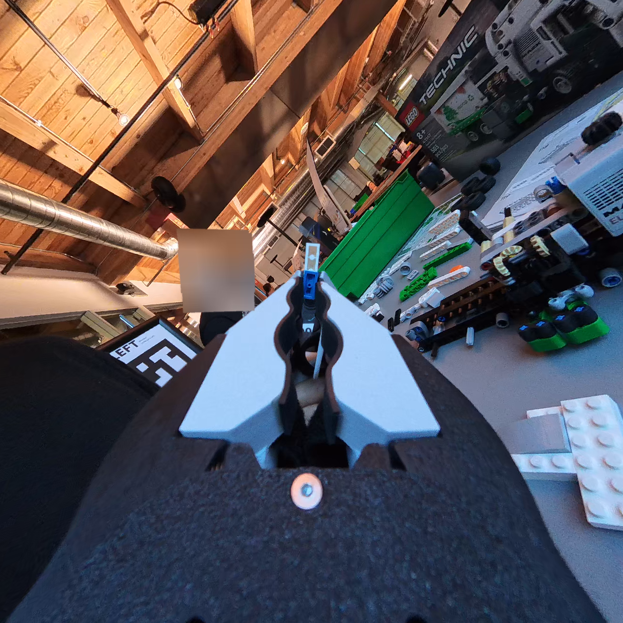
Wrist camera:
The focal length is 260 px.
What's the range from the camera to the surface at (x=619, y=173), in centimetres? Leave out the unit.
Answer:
11.4
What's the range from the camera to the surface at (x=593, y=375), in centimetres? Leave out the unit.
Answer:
12.3
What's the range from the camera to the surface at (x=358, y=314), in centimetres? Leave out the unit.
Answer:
10.6
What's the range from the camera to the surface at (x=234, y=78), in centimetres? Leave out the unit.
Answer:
377.8
